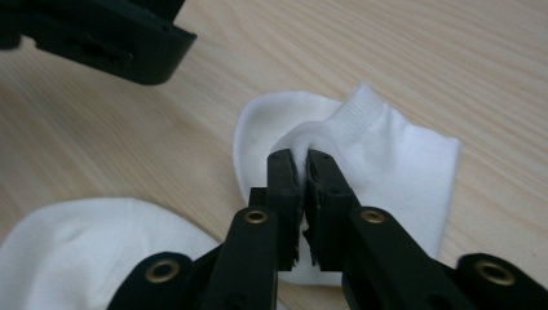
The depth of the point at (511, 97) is 162 millimeters.
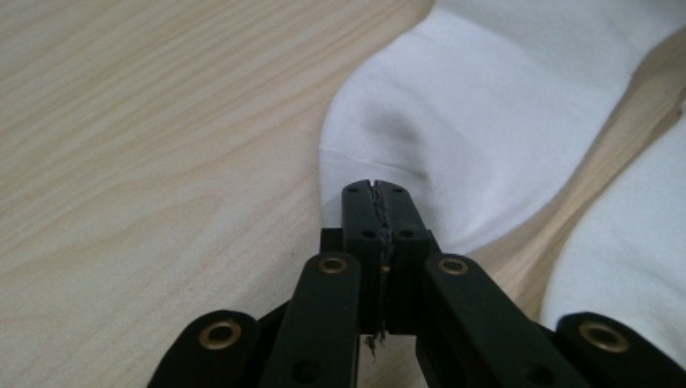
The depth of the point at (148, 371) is 98 millimeters.
